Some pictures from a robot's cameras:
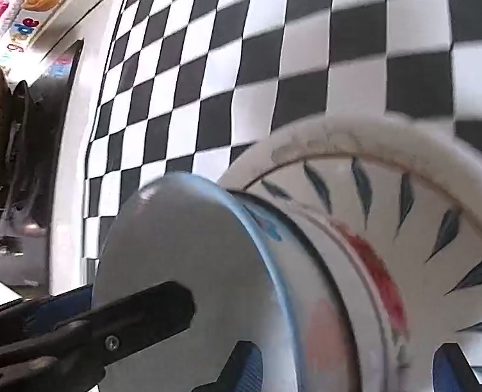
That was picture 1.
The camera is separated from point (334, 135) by 6.4 inches.
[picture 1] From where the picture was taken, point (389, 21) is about 7.7 inches away.
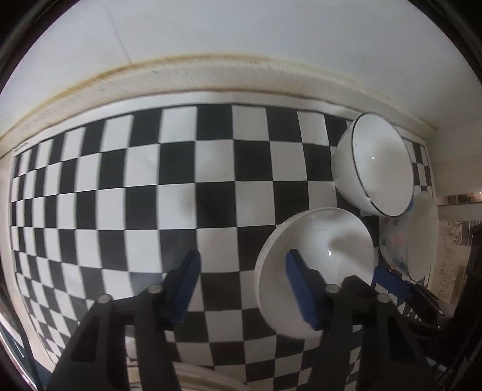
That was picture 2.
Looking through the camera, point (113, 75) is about 4.8 inches away.
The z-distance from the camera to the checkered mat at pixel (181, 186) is 6.4 inches.
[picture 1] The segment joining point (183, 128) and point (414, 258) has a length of 8.3 inches.
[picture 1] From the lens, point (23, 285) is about 22.3 inches away.
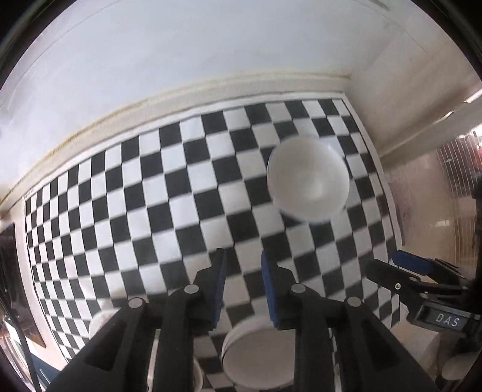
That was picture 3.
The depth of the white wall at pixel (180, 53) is 7.0 inches.
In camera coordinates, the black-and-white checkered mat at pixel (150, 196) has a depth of 10.6 inches.
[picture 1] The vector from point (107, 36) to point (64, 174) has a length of 7.0 inches.
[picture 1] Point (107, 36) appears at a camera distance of 18.2 inches.
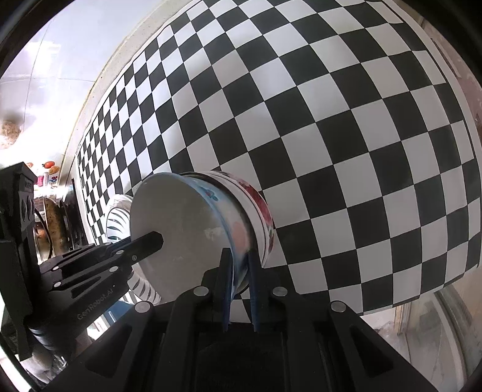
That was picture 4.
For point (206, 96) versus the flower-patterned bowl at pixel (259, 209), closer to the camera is the flower-patterned bowl at pixel (259, 209).
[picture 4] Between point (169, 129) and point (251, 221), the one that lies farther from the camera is point (169, 129).
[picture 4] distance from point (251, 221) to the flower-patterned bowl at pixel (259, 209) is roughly 0.8 inches
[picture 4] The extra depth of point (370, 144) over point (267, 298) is 2.6 inches.
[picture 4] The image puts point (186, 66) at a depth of 8.4 inches.
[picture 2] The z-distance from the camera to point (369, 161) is 7.4 inches.
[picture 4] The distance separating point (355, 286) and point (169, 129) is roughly 11.7 inches.
